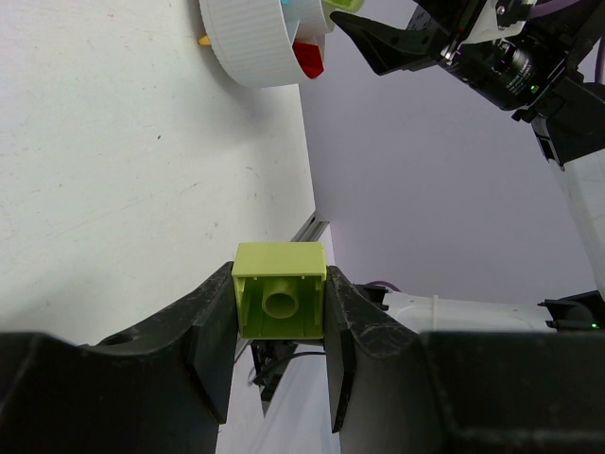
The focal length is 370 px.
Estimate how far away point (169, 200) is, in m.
0.323
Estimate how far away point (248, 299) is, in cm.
13.4
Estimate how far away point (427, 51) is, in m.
0.305
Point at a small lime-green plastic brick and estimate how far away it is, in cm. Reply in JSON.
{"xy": [278, 276], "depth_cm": 13.1}
